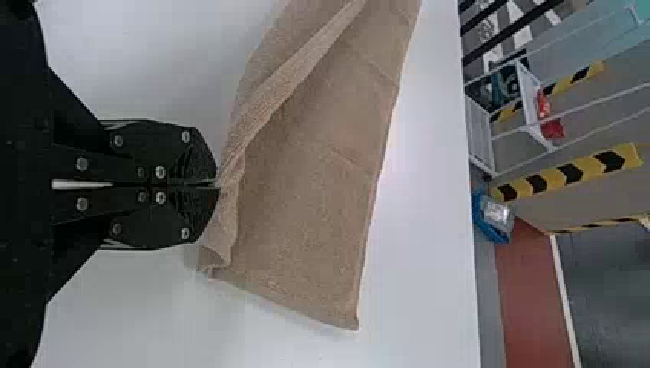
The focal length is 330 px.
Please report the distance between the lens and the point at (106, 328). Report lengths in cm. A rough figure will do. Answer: About 24 centimeters from the camera.
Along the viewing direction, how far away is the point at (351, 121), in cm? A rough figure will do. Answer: It's roughly 46 centimeters from the lens.
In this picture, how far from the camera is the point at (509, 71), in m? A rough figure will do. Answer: Approximately 2.61 meters.
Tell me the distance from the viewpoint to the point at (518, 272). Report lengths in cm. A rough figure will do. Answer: Somewhere near 221 centimeters.
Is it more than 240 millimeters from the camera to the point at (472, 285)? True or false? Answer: true
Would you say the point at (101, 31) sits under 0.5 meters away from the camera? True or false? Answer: true
